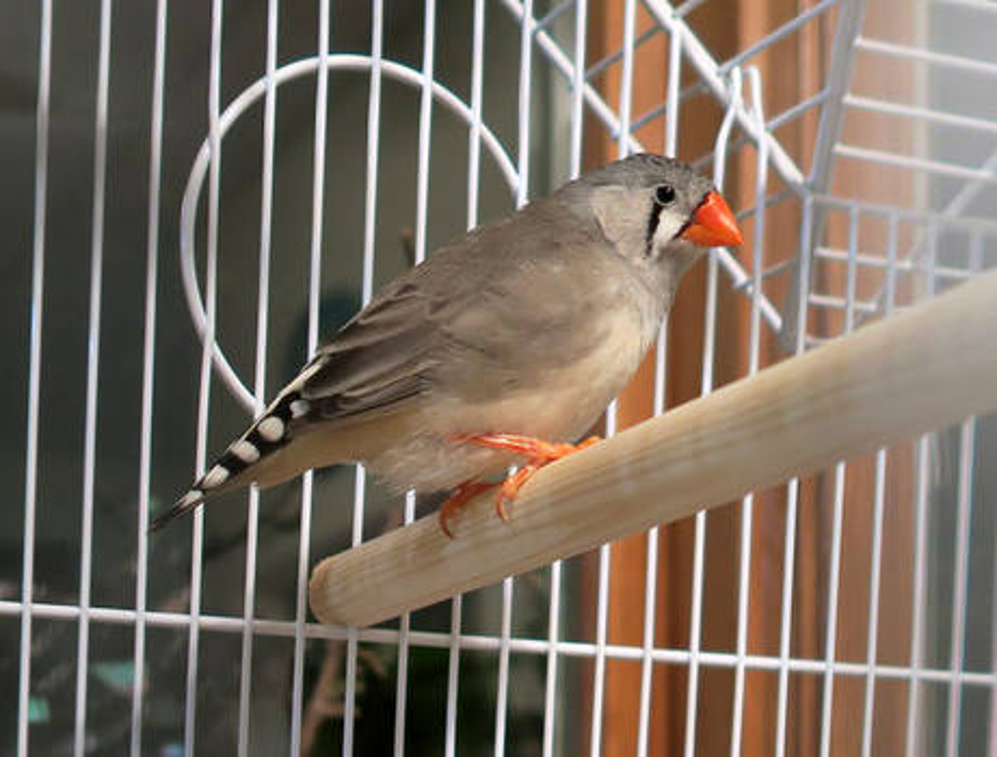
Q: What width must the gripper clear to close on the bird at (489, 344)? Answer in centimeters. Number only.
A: 3.6
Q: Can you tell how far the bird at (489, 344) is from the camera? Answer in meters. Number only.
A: 0.269
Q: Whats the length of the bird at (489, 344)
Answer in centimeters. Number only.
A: 10.0
